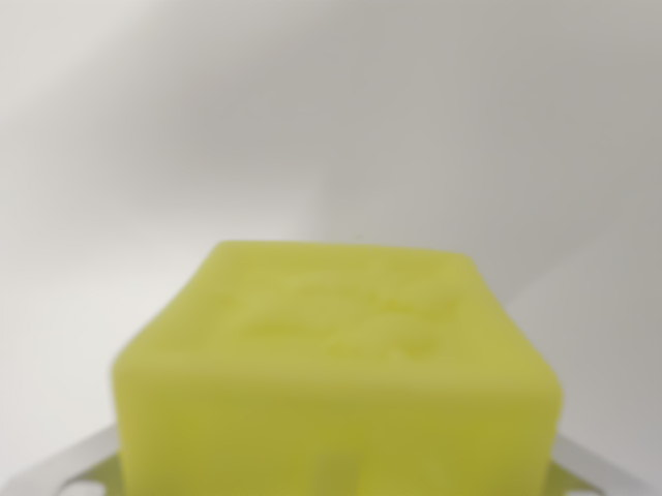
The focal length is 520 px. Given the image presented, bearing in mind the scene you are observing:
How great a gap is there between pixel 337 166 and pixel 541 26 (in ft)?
0.206

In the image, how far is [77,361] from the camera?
0.164m

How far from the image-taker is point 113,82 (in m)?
0.139

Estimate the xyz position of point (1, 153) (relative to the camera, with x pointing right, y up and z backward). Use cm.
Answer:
(-9.2, 2.6, -14.5)

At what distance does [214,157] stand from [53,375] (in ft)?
0.288

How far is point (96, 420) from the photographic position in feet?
0.558

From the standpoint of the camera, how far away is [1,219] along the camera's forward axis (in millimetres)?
150

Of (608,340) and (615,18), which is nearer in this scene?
(615,18)

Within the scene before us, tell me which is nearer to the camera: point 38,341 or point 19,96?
point 19,96

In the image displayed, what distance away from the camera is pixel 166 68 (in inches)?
5.42

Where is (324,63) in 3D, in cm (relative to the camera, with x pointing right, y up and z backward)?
(-0.4, 4.9, -13.7)

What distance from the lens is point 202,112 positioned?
0.141m

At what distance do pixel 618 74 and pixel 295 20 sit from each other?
85mm

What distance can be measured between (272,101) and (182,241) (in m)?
0.048

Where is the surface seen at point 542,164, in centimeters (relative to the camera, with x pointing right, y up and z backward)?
(5.6, 2.3, -14.5)

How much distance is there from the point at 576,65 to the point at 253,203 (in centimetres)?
9.3

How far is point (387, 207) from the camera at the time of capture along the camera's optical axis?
148mm

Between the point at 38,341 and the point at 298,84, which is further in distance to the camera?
the point at 38,341

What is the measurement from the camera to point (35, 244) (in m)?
0.152

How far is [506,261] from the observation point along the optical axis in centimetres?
15.3

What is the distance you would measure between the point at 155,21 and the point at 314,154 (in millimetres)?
52
